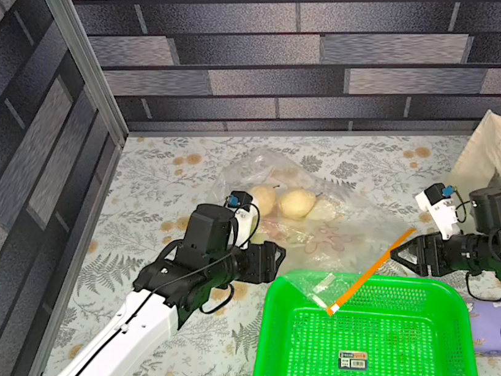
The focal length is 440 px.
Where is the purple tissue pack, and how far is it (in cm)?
(500, 327), 82.8 cm
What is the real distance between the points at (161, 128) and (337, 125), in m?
0.501
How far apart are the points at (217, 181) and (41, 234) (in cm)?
37.2
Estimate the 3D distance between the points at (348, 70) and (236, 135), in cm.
36.2
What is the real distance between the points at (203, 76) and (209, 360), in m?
0.669
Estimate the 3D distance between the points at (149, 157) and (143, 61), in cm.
25.0
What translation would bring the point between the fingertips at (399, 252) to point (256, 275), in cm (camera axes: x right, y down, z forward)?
-24.8, 2.1, -8.7
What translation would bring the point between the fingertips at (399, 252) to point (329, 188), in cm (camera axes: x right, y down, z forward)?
-11.5, -10.7, 31.6
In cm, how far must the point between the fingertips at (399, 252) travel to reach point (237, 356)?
37.4
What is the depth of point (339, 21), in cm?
102.3
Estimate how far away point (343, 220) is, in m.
1.044
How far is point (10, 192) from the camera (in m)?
0.818
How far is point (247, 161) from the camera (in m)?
1.146
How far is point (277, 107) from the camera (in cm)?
121.0
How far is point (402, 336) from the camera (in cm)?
87.8
